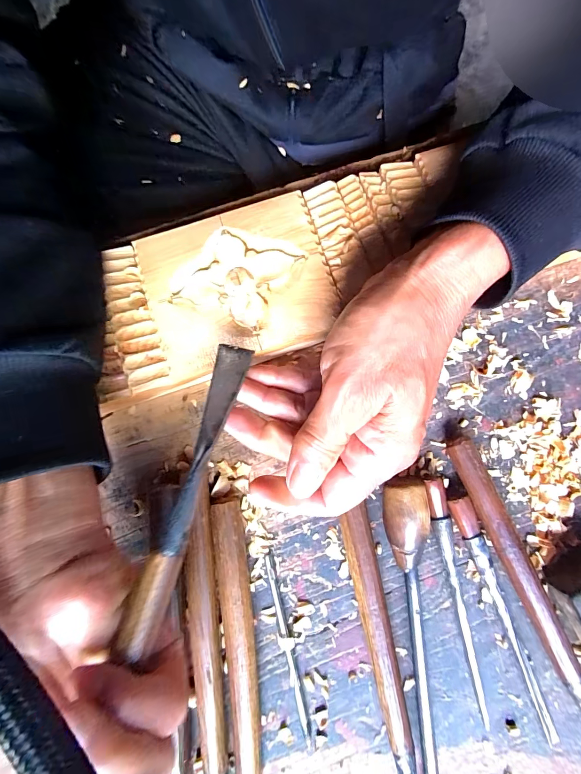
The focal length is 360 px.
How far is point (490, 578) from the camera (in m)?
0.21
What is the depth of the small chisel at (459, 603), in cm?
21.7
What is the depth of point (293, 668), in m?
0.22
